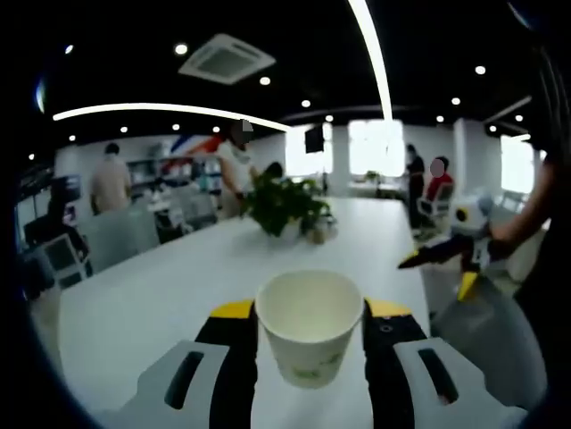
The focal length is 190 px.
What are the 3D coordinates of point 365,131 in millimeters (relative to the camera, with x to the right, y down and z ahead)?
(1694, -2454, 4727)

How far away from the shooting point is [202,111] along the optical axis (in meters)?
2.944

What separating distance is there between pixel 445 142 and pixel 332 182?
3583mm

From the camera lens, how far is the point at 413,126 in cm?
413.9

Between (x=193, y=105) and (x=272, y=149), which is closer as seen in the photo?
(x=193, y=105)

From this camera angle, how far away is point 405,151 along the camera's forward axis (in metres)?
4.389

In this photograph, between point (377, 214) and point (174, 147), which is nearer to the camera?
point (377, 214)

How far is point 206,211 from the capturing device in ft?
7.732

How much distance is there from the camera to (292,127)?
5352mm

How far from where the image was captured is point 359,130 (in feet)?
15.675

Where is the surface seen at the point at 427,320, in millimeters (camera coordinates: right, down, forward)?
(284, 232, 326)

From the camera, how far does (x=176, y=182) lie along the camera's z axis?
3.974m

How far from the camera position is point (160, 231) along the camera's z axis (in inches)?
86.20

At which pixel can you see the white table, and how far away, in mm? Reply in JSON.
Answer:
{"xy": [161, 295], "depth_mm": 428}

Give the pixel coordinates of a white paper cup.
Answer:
(310,326)

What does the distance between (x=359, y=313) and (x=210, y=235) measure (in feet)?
3.433

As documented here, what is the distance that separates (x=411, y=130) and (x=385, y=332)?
5.623 meters

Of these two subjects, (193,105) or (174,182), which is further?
(174,182)

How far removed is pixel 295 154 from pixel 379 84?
11.519ft
